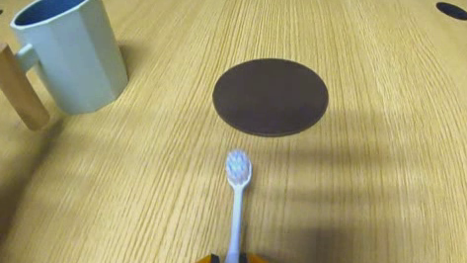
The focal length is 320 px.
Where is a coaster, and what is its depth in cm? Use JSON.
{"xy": [272, 97], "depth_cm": 24.9}
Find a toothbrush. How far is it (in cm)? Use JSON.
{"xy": [235, 204], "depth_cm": 17.4}
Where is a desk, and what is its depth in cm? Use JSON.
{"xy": [429, 175], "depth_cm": 18.1}
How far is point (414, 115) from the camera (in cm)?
21.9
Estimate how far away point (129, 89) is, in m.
0.27
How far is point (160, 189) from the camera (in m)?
0.20
